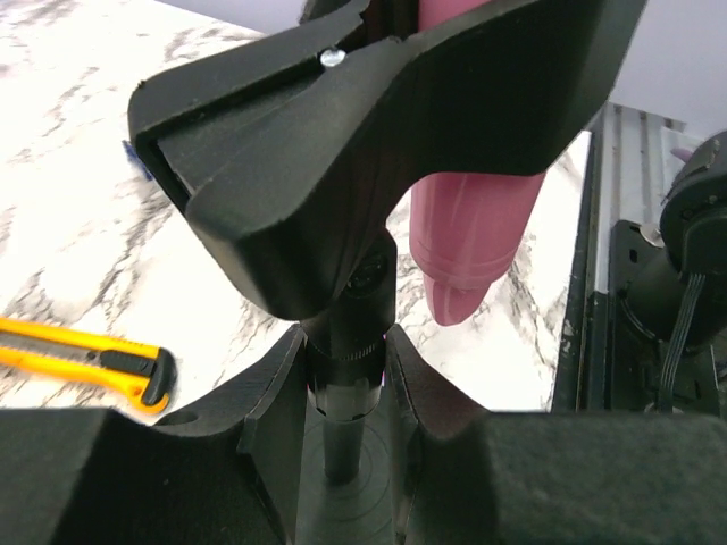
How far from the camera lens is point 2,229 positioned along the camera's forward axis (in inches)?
12.85

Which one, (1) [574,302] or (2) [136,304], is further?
(1) [574,302]

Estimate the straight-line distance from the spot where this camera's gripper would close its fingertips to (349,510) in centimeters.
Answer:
11.4

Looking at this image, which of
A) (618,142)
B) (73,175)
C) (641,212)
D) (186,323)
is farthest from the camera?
(618,142)

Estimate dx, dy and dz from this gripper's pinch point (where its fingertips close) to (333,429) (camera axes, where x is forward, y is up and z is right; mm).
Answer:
(5, -34, -5)

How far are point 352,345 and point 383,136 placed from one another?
0.200 feet

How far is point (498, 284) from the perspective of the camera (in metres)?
0.345

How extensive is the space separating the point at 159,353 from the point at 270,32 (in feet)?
1.623

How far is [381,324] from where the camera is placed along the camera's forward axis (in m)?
0.113

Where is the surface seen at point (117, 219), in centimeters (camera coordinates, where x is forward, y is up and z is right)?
(34.4, 4.6, -19.5)

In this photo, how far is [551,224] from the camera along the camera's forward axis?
0.394 metres

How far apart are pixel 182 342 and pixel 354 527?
15.7cm

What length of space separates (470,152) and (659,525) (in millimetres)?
69

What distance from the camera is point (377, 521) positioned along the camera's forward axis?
0.213 meters

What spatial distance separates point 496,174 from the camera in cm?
9.0

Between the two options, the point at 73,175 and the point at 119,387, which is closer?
the point at 119,387

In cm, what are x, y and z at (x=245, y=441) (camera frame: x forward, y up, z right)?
(6.8, -2.5, -1.9)

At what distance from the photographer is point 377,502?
0.218 metres

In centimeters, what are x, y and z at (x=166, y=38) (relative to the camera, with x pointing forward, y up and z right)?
(52.8, 28.8, -24.1)

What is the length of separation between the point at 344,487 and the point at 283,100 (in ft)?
0.658

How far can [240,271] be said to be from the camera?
6.0cm

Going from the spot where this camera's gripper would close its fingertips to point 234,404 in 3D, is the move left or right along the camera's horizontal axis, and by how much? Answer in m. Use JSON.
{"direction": "left", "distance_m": 0.017}

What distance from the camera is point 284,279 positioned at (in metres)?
0.061

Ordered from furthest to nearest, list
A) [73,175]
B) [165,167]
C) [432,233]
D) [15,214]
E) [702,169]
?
[73,175] > [15,214] > [702,169] > [432,233] > [165,167]

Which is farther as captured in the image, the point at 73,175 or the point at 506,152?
the point at 73,175

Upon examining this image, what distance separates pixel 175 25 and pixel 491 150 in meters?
0.607

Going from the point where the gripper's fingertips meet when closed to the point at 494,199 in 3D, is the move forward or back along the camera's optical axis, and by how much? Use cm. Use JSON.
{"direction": "back", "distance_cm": 4.8}
